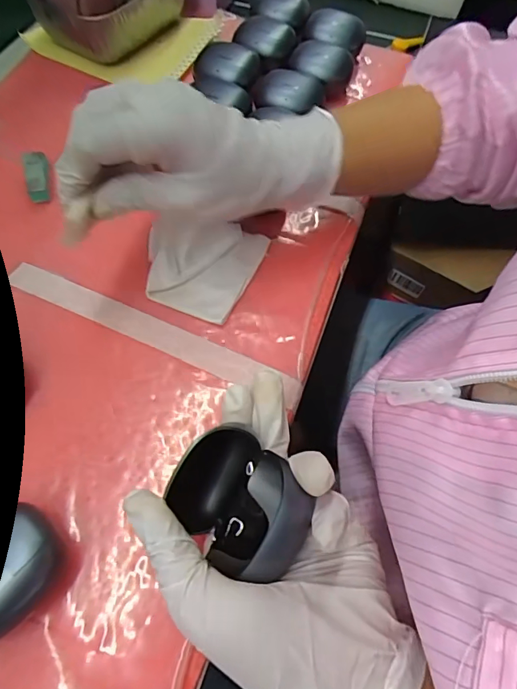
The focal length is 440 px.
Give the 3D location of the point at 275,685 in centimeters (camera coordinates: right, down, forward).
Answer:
(0.6, 12.0, 15.5)

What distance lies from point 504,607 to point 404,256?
51.4 centimetres

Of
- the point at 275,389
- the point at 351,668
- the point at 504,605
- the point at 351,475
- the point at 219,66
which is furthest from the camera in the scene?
the point at 219,66

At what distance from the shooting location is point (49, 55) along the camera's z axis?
1.358 ft

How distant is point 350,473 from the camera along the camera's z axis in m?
0.30

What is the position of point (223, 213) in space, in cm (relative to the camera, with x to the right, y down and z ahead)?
(-1.9, -7.4, 24.9)

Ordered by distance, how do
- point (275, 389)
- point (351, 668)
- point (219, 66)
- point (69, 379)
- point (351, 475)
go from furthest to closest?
1. point (219, 66)
2. point (351, 475)
3. point (69, 379)
4. point (275, 389)
5. point (351, 668)

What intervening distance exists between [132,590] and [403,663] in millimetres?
128

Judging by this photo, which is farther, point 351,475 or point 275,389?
point 351,475

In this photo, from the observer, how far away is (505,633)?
11.8 cm

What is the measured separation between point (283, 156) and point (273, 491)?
178mm

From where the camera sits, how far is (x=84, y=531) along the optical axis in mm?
229

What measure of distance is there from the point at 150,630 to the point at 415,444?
152 millimetres

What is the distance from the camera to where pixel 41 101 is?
1.206 feet

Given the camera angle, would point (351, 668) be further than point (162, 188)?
No

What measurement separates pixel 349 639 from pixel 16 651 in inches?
6.15

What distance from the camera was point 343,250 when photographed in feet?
1.08

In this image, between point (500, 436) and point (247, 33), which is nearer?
point (500, 436)

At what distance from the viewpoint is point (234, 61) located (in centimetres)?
37.5

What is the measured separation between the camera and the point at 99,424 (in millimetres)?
255

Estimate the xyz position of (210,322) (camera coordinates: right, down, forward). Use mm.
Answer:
(-31, -14, 286)

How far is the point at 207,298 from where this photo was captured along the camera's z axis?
0.29m

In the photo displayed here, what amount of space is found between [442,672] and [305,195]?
231 millimetres
